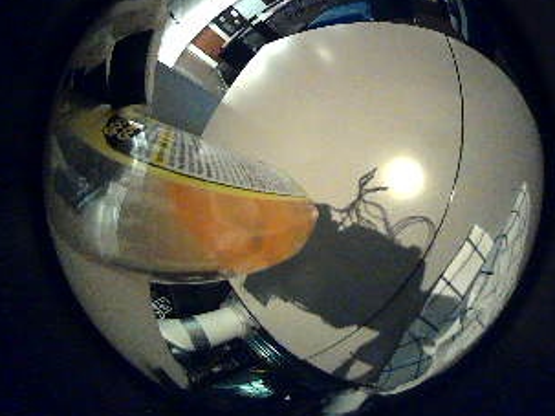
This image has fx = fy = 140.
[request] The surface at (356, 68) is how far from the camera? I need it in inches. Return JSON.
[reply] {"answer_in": 6.3}
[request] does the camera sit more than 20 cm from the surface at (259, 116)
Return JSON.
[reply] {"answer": true}
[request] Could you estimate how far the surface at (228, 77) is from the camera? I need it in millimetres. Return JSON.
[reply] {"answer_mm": 1844}
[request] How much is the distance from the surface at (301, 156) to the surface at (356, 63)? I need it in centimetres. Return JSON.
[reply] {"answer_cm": 26.2}
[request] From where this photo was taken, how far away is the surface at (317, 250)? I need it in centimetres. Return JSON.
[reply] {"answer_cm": 19.6}
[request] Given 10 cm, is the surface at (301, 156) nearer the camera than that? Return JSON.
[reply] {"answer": false}
